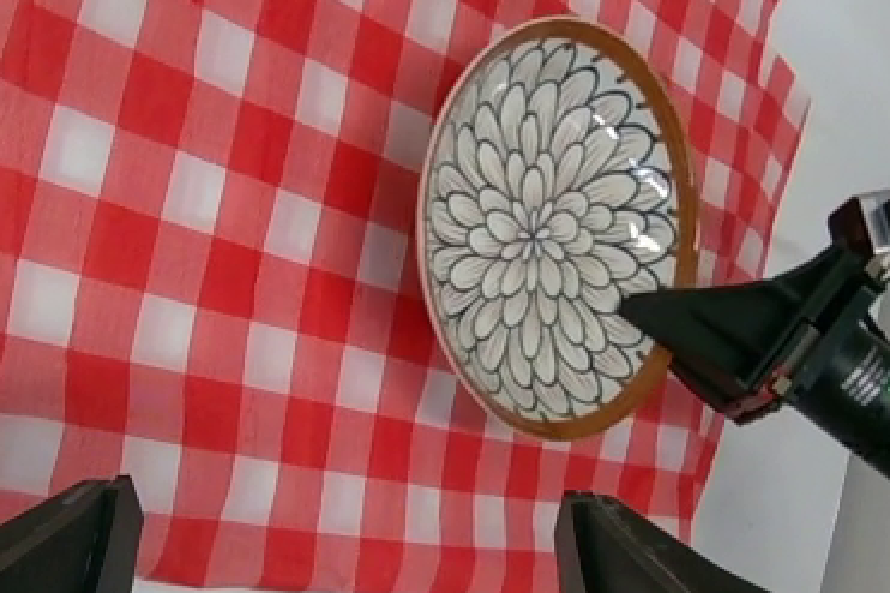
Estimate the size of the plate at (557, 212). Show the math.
Real size ~ 20.7 cm
Edges: (557, 18), (557, 438)
Size in the image = 438 - 18 = 420 px
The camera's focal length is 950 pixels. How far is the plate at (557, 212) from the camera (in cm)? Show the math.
Depth = focal length * real size / size in the image = 950 * 20.7 / 420 = 46.8 cm
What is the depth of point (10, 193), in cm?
37.3
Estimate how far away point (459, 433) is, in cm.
53.8
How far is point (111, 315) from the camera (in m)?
0.405
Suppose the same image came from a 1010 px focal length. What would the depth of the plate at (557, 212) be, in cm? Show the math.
Depth = focal length * real size / size in the image = 1010 * 20.7 / 420 = 49.8 cm
